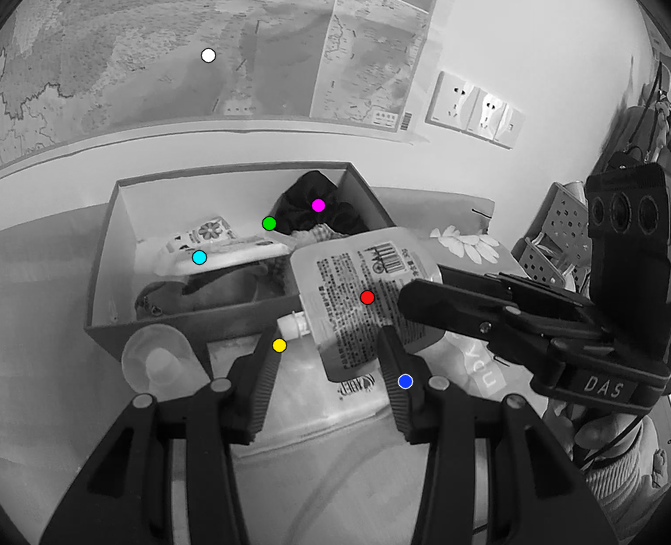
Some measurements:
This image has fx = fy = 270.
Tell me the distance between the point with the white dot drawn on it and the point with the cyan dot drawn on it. about 21.6cm
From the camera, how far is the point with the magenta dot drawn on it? about 30.7cm
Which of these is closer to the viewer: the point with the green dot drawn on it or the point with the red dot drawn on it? the point with the red dot drawn on it
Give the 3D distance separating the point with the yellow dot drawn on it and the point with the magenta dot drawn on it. about 22.3cm
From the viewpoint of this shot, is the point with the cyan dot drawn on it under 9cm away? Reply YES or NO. NO
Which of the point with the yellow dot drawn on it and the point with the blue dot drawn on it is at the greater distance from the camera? the point with the yellow dot drawn on it
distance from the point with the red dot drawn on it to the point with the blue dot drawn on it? about 5.2cm
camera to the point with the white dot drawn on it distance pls about 19.1cm
